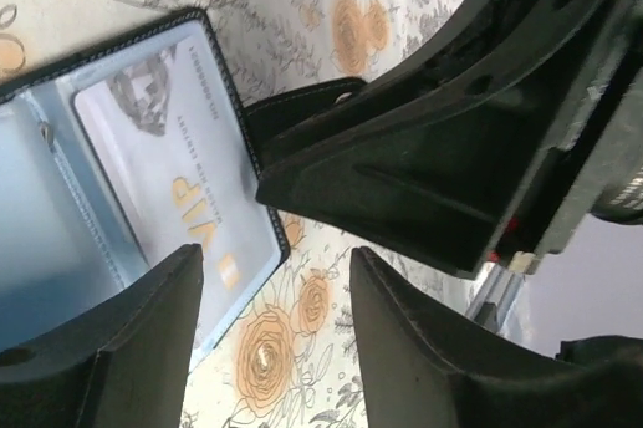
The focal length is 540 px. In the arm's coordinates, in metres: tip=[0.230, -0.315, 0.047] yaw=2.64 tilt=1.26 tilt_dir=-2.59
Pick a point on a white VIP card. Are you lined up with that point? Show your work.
White VIP card: at (156, 115)
Spot straight below the gripper: (169, 253)
Error right in the picture ≈ -0.017 m
Error up in the picture ≈ 0.041 m
Picture right, in the arm's axes = (cos(yaw), sin(yaw)) = (cos(2.64), sin(2.64)) = (-0.877, 0.481)
Picture up, in the arm's axes = (-sin(yaw), cos(yaw)) = (-0.481, -0.877)
Move = error right × picture right + error up × picture up = -0.017 × (-0.877, 0.481) + 0.041 × (-0.481, -0.877) = (-0.005, -0.044) m
Target = tip + move = (0.230, -0.315) + (-0.005, -0.044) = (0.225, -0.359) m
Distance to move = √((-0.005)² + (-0.044)²) = 0.044 m
Lined up (within 0.02 m)? 0.044 ≥ 0.02, so no
